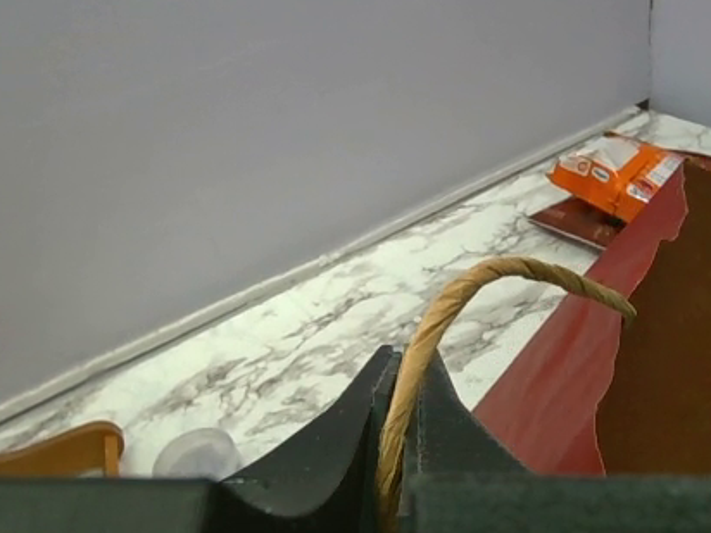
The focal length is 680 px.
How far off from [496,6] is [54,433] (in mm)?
641

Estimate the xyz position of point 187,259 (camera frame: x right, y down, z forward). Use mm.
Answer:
(-170, -7, 716)

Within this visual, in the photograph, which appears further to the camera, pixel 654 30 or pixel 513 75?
pixel 654 30

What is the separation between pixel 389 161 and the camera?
0.789 meters

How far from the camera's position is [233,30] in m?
0.647

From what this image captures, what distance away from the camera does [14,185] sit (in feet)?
2.004

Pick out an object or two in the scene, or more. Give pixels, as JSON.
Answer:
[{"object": "twine handle", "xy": [484, 275]}]

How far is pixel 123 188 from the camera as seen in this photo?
657 mm

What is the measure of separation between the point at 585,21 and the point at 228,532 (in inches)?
36.86

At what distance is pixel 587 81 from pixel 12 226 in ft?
2.321

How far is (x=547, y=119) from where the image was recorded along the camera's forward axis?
89.0cm

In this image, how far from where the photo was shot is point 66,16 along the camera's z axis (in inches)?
22.77

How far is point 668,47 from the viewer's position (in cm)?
90.9

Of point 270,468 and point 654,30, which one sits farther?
point 654,30

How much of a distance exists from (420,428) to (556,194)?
0.742 metres

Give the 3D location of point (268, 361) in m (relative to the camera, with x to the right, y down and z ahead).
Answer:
(-0.080, 0.089, 0.648)

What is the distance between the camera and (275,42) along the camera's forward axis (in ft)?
2.196

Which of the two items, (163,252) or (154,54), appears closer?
(154,54)
